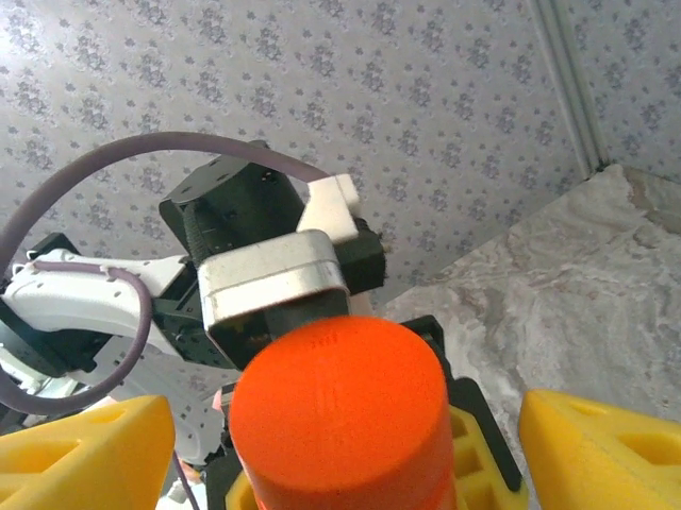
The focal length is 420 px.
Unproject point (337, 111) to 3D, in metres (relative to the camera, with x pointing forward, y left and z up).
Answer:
(0.703, 0.007, 0.245)

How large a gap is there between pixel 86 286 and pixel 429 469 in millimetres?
328

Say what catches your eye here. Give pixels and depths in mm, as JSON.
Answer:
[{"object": "cap", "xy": [335, 367], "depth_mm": 96}]

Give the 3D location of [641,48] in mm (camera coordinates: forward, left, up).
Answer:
(573, -416, 289)

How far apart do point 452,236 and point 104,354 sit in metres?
0.641

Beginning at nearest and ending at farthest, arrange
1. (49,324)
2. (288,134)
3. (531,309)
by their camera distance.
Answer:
(49,324), (531,309), (288,134)

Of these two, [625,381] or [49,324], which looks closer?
[49,324]

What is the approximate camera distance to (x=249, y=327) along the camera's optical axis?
117mm

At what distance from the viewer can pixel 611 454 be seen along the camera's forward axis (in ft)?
0.209

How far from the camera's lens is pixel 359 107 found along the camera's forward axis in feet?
2.316

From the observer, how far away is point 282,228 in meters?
0.219

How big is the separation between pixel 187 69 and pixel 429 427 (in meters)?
0.697

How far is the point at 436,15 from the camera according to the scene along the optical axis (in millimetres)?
663

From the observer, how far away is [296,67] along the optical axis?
0.665 m

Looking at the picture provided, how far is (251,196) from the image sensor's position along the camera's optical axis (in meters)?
0.204

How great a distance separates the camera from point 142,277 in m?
0.310

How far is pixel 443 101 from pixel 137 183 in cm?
54.4

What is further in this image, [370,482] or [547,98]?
[547,98]
